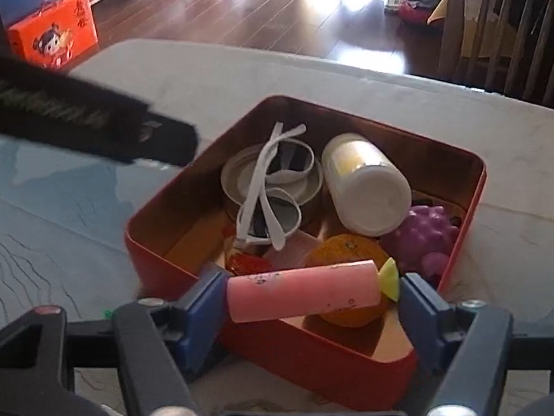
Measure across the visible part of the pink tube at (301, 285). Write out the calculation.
Physical size ~ 1.4 cm
Edges: (300, 269), (305, 314)
Apparent size = sqrt((305 - 300)**2 + (314 - 269)**2) = 45 px
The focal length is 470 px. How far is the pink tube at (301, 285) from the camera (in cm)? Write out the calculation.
Distance = focal length * physical size / apparent size = 470 * 1.4 / 45 = 14.6 cm
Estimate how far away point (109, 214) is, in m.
0.355
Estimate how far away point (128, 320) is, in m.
0.086
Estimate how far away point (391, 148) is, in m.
0.356
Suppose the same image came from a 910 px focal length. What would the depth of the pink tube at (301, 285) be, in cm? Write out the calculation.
Distance = focal length * physical size / apparent size = 910 * 1.4 / 45 = 28.3 cm
